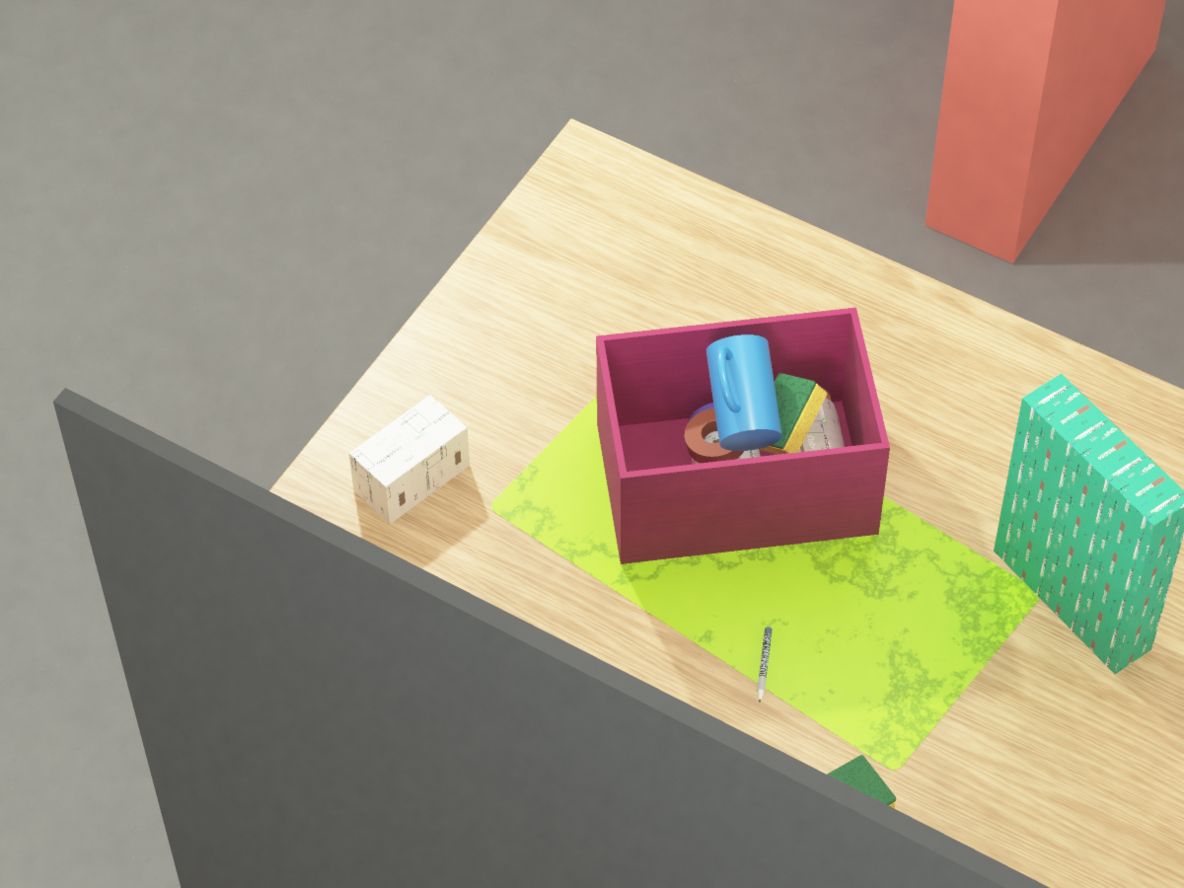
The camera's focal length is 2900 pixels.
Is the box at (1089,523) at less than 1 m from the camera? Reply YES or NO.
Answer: NO
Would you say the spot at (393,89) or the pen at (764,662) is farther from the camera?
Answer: spot at (393,89)
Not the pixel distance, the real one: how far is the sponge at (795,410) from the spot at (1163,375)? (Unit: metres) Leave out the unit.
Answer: 1.50
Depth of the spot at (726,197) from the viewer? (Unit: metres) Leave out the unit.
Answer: 3.64
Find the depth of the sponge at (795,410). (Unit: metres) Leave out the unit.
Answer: 3.27
